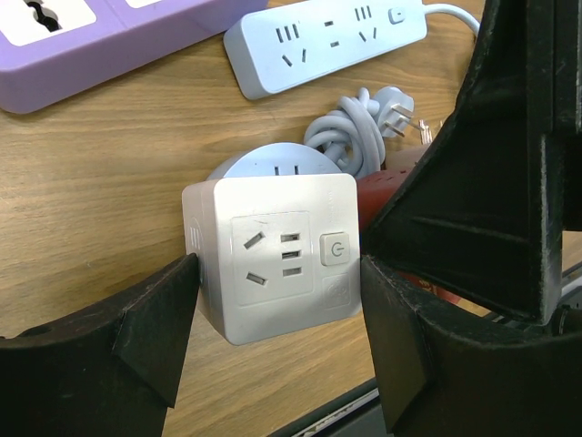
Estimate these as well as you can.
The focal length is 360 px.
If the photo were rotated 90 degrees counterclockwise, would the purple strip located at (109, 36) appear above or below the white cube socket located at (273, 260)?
Below.

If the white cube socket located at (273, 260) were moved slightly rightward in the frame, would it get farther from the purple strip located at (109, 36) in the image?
Yes.

